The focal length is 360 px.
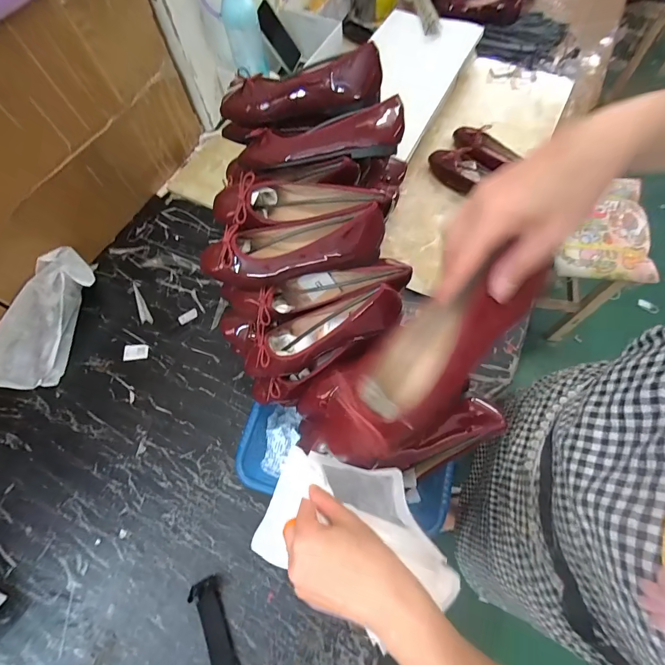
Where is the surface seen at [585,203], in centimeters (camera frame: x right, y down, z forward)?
(16.6, -8.5, 23.6)

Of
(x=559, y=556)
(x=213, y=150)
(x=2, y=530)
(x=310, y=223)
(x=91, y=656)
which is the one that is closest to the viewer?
(x=559, y=556)

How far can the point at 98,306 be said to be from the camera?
0.782 metres

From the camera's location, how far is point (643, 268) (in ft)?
3.142

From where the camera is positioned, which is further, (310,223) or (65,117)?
(65,117)

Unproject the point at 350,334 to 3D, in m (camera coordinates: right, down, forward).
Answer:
(0.024, 0.002, 0.483)

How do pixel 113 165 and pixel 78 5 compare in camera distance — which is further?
pixel 113 165

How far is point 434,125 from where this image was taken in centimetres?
89.7

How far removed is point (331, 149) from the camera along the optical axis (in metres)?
0.490

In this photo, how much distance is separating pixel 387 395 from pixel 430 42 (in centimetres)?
116.7

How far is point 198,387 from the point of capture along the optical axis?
713 millimetres

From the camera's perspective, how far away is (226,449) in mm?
662

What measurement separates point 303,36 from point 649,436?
121.3 centimetres

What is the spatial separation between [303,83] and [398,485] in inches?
21.42

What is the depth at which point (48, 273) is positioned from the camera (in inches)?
28.77

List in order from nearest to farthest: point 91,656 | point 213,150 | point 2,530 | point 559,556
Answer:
point 559,556
point 91,656
point 2,530
point 213,150

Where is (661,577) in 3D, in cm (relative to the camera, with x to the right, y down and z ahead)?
(17.2, 12.8, 18.8)

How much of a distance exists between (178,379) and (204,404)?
79 mm

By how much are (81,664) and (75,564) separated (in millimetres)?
136

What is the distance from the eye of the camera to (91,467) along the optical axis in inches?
25.82

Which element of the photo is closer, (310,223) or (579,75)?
(310,223)

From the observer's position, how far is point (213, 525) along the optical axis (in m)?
0.611

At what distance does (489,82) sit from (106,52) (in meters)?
0.912
